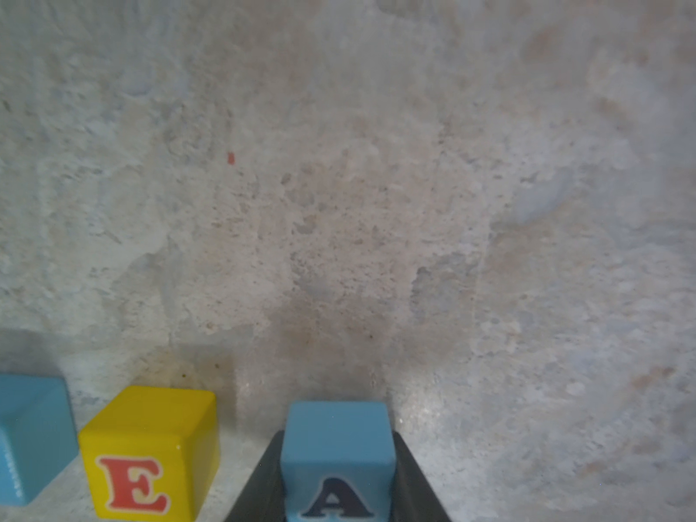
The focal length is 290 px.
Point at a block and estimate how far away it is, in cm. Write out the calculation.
Location: (338, 448)
Endpoints: (280, 461), (396, 461)
Size in the image = 396 - 280 = 116 px
Physical size ≈ 2.8 cm
Depth = focal length * physical size / size in the image = 290 * 2.8 / 116 = 7.0 cm
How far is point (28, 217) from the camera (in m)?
0.076
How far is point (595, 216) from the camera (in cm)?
7.3
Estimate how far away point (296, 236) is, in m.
0.076
